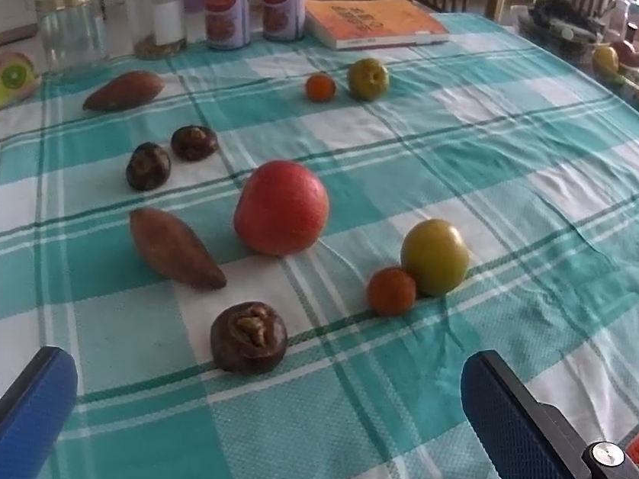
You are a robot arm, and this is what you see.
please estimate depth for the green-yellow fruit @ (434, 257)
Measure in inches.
Maybe 11.6 in.
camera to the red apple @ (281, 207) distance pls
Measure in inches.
Maybe 12.2 in.
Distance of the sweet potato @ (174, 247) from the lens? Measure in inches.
12.3 in, roughly.
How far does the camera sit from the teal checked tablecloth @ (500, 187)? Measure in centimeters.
40.4 cm.
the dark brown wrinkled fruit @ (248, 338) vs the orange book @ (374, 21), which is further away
The orange book is further.
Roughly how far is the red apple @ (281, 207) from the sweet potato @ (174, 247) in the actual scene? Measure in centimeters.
Close to 7.7 cm.
